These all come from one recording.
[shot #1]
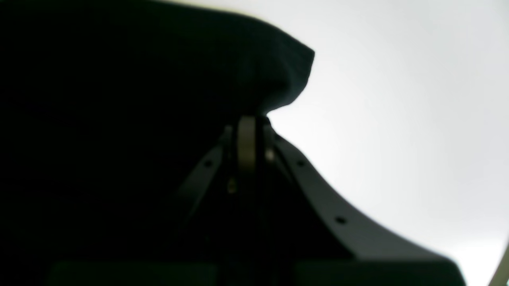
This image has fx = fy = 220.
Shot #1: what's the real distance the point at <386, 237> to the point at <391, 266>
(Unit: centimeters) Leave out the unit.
1.6
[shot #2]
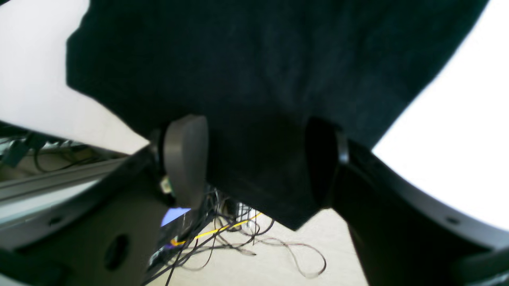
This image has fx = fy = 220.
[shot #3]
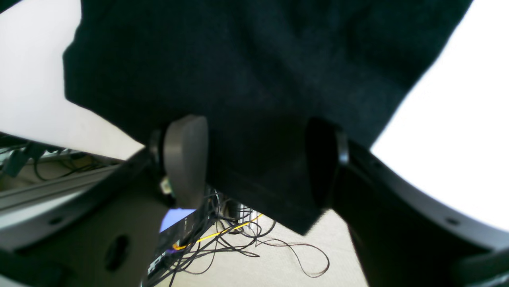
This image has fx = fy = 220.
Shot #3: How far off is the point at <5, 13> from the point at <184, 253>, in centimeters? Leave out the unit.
74.3
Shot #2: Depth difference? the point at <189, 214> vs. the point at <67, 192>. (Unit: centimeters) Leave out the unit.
58.9
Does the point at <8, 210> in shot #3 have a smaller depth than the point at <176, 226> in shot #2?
yes
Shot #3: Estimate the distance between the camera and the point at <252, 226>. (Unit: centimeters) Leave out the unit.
92.6
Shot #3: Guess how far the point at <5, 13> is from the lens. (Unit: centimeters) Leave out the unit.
18.5
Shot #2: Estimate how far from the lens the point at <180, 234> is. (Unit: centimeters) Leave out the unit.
75.7
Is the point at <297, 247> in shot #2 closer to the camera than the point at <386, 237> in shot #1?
no
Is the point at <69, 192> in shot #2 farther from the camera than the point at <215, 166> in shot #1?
yes
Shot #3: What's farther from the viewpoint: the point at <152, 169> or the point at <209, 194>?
point at <209, 194>
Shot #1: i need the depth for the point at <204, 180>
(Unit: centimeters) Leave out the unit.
7.6
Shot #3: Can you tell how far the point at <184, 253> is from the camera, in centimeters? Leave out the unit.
74.3
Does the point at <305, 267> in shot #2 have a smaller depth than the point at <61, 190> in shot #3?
no
